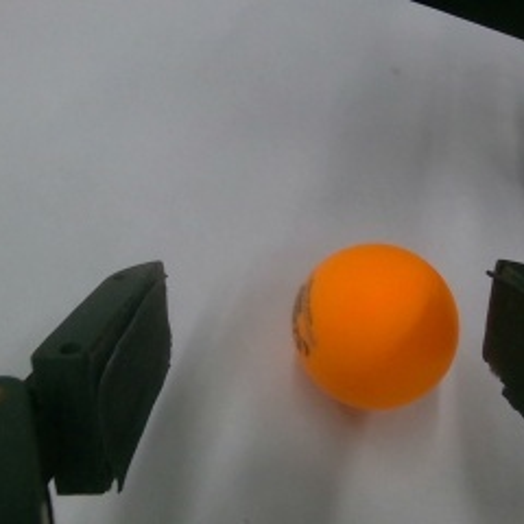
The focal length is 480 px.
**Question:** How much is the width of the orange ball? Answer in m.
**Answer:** 0.037 metres.

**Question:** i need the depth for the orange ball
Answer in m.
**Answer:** 0.102 metres.

